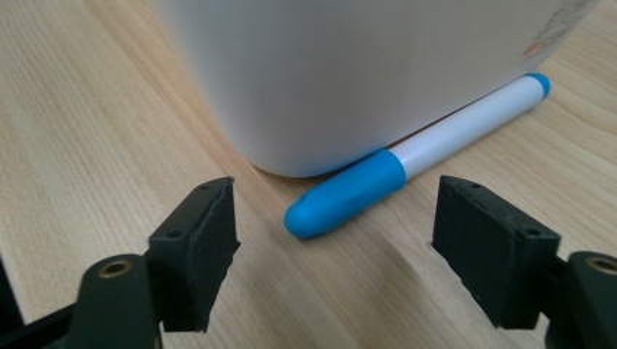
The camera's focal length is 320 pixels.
Looking through the camera, the point at (373, 178) is about 114 mm away.
From the viewpoint of this photo, the point at (546, 202) is 127 mm away.
The segment joining the point at (259, 202) and the point at (544, 95) has a length of 133 mm.
The point at (544, 95) sits 139 mm from the camera.
